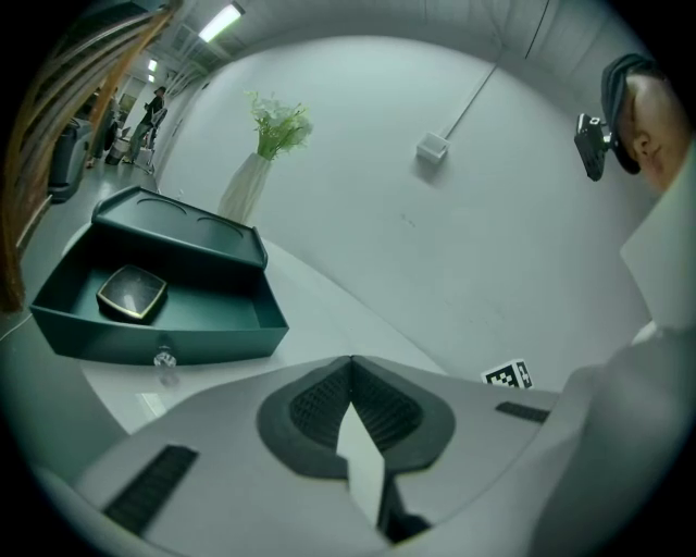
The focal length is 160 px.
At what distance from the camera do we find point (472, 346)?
1.510ft

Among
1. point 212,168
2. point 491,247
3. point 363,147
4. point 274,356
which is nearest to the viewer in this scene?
point 274,356

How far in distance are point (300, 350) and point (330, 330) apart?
99mm

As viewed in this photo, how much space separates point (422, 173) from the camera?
47.5 cm

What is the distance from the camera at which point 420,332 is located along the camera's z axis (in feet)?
1.686

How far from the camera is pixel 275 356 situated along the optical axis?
0.191m

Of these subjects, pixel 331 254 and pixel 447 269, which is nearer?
pixel 447 269

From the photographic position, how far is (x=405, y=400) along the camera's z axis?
0.201 feet

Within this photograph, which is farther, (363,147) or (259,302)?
(363,147)

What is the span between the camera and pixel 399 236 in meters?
0.516

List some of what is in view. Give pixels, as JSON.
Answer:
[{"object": "small clear knob", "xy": [165, 358]}, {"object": "box", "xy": [163, 333]}]

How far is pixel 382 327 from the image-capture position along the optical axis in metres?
0.478

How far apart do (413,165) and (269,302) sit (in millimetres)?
603

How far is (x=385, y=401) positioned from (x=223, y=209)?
381mm

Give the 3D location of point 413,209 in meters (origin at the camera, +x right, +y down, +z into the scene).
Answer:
(0.217, -0.225, 0.496)

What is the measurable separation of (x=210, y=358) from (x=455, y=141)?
82.8 cm

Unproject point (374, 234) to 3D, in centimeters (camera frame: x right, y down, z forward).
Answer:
(9.0, -14.6, 53.9)

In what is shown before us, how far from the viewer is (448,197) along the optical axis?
1.503 feet
